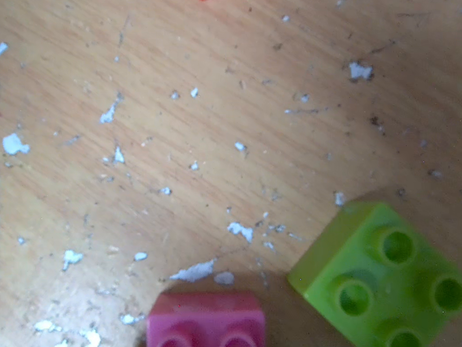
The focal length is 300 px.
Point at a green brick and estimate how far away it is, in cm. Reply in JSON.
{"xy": [374, 278], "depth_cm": 7.8}
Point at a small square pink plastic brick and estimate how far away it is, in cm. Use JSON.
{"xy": [206, 328], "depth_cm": 7.9}
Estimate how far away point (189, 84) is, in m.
0.101
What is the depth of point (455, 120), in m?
0.097
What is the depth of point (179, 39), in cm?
10.2
